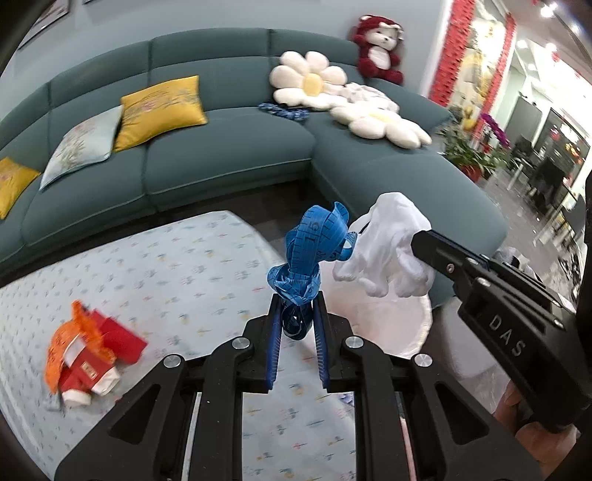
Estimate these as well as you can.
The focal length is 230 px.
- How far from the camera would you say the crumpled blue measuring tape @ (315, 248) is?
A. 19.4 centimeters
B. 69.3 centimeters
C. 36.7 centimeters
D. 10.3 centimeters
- D
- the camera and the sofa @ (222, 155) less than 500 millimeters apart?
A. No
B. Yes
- A
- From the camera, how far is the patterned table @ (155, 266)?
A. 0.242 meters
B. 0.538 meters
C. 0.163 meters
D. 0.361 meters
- D
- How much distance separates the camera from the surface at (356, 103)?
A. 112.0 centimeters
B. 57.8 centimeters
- A
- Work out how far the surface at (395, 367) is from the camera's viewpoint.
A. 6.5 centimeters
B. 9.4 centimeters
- A
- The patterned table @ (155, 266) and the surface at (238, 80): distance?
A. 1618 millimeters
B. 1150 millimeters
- B
